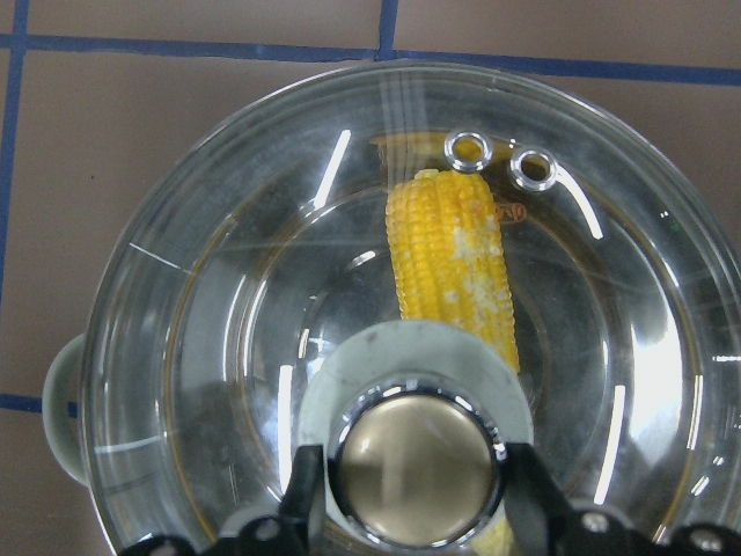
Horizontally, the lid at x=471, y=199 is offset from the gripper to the right.
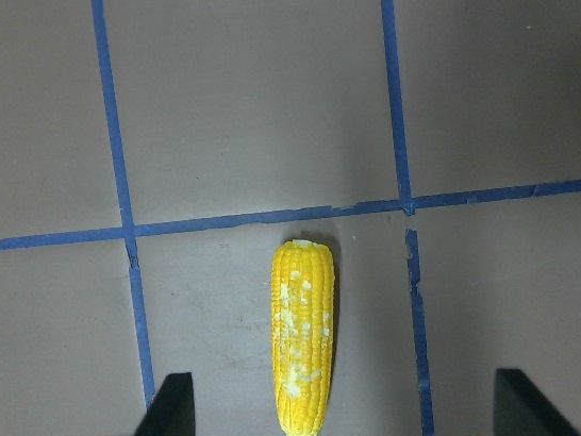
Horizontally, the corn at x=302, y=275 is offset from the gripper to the left.
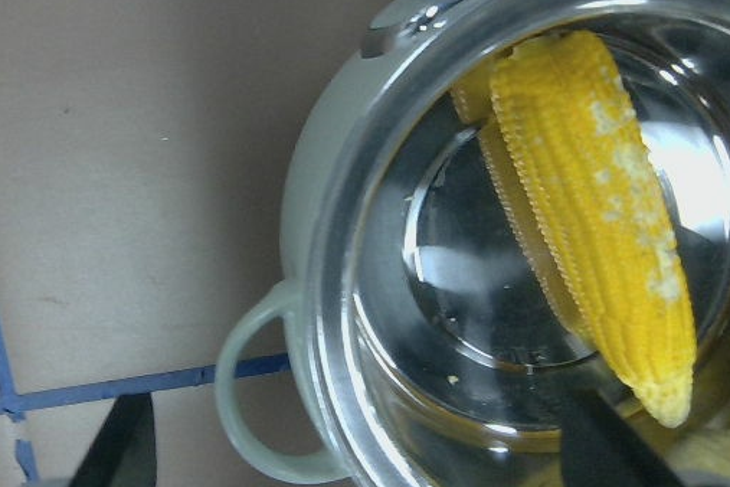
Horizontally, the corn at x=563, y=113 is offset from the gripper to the right.
